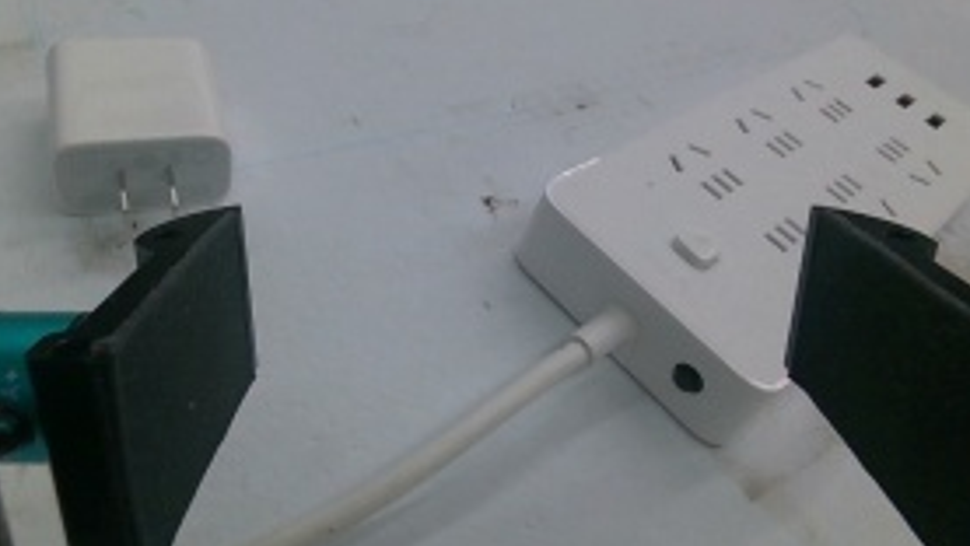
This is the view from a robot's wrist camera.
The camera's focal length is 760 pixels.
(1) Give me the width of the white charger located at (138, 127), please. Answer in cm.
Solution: 4.4
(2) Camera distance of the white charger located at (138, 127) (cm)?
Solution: 20.6
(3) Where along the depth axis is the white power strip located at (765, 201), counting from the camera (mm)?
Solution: 244
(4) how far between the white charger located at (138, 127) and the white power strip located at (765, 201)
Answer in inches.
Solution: 7.5
